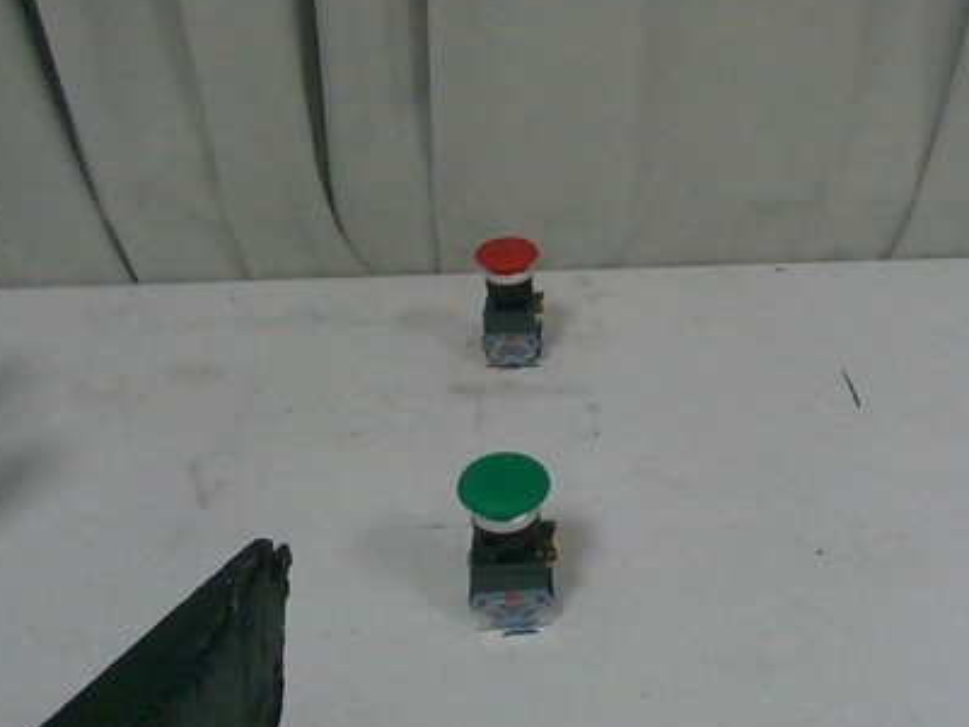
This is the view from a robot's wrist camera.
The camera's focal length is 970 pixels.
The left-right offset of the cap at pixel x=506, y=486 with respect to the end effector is 1.3 inches left.
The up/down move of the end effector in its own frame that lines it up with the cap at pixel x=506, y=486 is 7.1 inches down.
